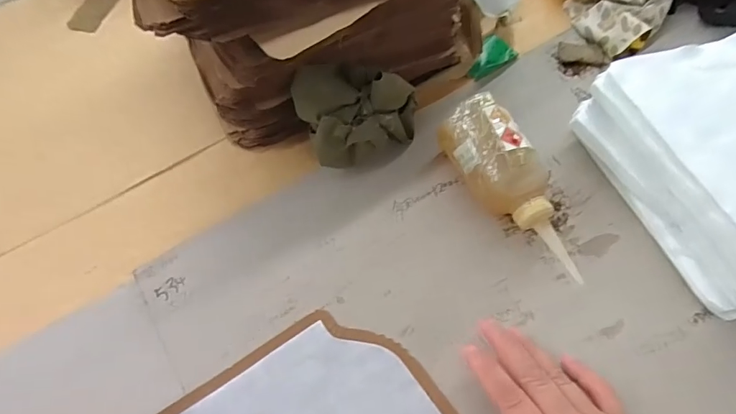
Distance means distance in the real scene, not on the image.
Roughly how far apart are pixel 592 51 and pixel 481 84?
13.1 centimetres

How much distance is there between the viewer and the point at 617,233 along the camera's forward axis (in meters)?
0.40

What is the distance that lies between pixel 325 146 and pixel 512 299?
20.4cm

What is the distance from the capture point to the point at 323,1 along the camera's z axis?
347 millimetres

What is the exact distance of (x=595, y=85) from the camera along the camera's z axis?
0.40m

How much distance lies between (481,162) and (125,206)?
1.038 ft

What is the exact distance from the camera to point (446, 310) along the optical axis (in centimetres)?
36.9

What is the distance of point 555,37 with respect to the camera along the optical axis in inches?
20.48

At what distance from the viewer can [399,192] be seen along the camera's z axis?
0.43 metres

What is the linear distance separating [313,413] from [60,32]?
53.5cm

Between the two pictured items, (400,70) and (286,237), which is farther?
(400,70)

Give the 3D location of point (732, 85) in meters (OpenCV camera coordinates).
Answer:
(0.300, -0.100, 0.381)

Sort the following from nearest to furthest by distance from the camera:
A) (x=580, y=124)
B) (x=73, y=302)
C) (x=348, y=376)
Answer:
(x=348, y=376), (x=73, y=302), (x=580, y=124)

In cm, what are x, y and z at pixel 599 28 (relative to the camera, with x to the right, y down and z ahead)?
(25.3, -19.6, 50.7)

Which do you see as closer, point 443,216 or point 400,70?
point 443,216

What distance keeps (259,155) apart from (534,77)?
0.30 meters

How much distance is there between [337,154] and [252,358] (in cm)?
18.6

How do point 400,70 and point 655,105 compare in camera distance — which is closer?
point 655,105

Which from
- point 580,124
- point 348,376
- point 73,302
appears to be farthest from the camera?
point 580,124

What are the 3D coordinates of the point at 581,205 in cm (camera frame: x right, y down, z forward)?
(19.0, -0.2, 41.2)

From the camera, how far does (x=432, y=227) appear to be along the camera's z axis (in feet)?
1.34

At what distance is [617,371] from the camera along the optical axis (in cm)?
33.0

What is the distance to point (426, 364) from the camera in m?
0.35
